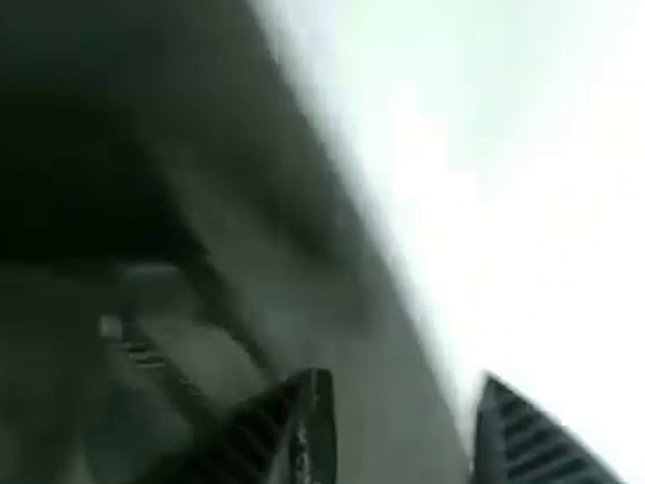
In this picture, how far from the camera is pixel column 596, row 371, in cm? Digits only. 16.6
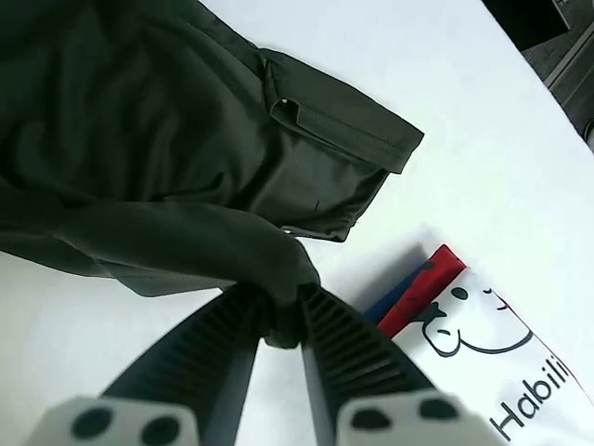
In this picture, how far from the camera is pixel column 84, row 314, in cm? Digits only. 26.5
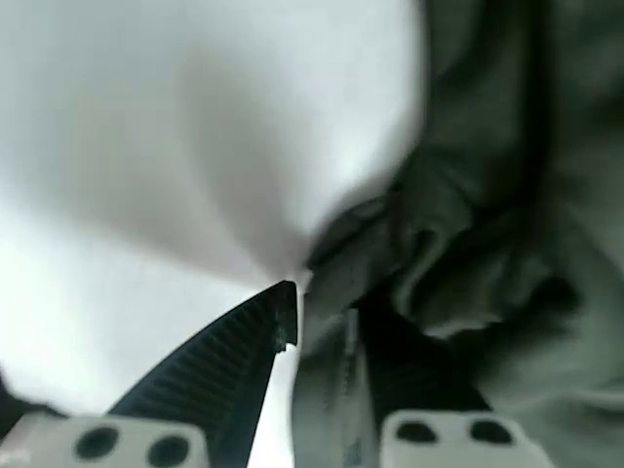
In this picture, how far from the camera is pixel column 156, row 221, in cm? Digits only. 11.2
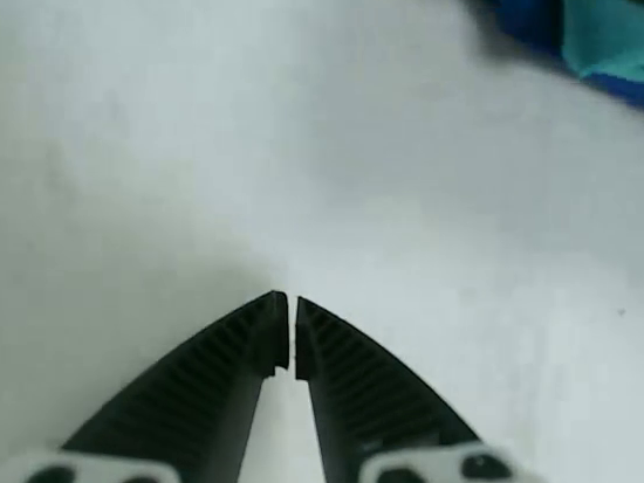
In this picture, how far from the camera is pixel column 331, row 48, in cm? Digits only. 15.7
